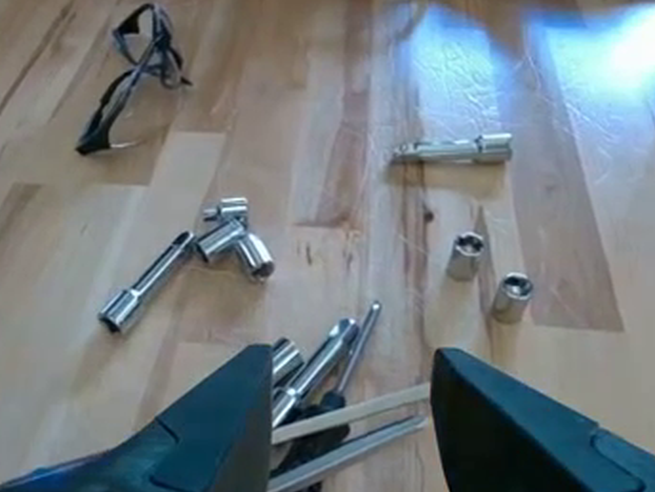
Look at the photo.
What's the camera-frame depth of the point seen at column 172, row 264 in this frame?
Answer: 32.7 centimeters
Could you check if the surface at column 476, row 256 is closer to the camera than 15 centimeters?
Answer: no
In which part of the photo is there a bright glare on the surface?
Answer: The upper right
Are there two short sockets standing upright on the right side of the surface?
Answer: Yes, two of them
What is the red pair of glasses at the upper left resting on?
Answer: The glasses are black, not red; they're on a wooden surface
